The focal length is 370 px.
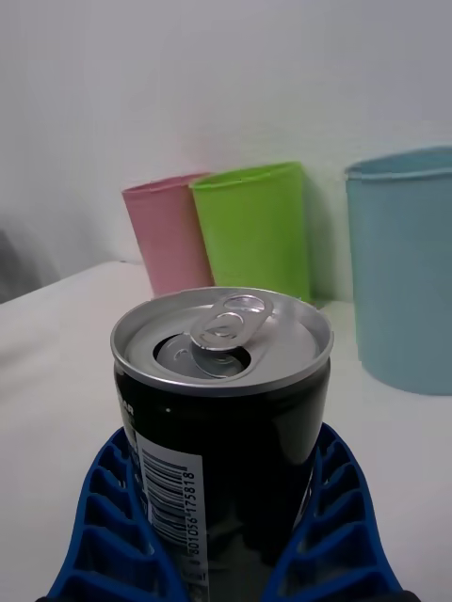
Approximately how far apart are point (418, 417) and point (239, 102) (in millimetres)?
499

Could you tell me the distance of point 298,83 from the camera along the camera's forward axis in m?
0.495

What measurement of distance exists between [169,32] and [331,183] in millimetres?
377

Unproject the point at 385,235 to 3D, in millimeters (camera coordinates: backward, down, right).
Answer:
(-323, -60, 143)

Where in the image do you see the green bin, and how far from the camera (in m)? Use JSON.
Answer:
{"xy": [255, 230], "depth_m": 0.480}

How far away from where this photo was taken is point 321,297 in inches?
24.15

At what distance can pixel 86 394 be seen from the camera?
494 millimetres

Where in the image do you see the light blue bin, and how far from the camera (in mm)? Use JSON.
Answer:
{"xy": [400, 274], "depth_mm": 330}

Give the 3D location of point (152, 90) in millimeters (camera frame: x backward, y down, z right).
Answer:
(-682, -397, -130)

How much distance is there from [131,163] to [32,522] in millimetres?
702

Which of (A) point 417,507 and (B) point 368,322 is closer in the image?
(A) point 417,507

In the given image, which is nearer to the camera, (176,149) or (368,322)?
(368,322)

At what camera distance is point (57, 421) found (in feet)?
1.477

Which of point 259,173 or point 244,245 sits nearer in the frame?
point 244,245

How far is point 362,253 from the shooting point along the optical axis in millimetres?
359

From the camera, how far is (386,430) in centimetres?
34.4

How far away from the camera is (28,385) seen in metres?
0.544

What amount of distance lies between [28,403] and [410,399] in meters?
0.473

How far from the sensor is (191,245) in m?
0.586

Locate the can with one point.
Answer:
[221,414]
